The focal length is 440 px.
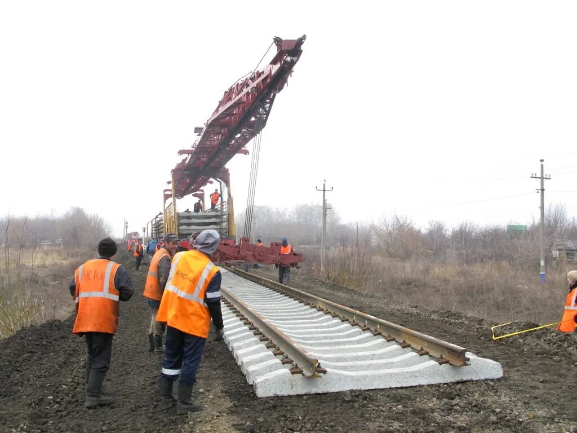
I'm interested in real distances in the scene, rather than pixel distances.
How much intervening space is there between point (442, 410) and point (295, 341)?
2.21 metres

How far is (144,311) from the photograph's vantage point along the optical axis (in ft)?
31.5

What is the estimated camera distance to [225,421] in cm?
340

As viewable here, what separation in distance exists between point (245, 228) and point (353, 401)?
9.89m

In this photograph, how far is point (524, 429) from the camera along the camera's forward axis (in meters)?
3.19

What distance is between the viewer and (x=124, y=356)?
579 cm

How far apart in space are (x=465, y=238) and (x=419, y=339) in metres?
43.2

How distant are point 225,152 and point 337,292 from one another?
18.0 feet

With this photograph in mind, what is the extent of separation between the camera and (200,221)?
14.4 m

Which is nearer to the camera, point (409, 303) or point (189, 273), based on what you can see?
point (189, 273)

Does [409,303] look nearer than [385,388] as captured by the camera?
No

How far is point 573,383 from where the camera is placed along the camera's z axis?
4230 millimetres

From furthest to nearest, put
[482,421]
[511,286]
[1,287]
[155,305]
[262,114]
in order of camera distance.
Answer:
[511,286], [262,114], [1,287], [155,305], [482,421]

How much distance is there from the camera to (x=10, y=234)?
29.8 ft

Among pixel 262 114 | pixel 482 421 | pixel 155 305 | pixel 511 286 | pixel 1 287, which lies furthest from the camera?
pixel 511 286

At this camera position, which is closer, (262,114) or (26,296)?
(26,296)

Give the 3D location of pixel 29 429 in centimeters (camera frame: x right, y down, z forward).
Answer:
(-205, 168, 348)

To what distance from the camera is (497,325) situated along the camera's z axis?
7199 millimetres

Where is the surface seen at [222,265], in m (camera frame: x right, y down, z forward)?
(-2.77, 2.04, 18.41)

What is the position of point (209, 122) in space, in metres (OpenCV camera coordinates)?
(-2.20, -2.61, 12.26)

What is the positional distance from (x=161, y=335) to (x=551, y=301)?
1685 centimetres

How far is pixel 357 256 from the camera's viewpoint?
15758 millimetres

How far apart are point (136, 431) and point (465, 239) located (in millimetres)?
45598
